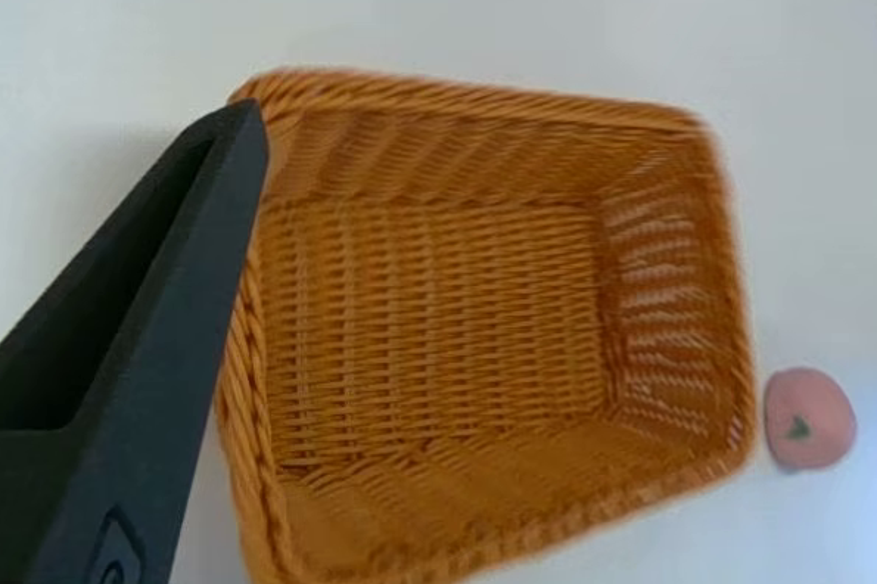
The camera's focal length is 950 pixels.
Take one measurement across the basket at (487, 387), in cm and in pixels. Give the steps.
True size: about 19.9 cm
Edges: (442, 83), (508, 558)
Apparent size = sqrt((508 - 442)^2 + (558 - 83)^2) = 480 px
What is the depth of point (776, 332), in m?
0.706
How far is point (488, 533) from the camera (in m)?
0.389
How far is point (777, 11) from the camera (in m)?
0.806
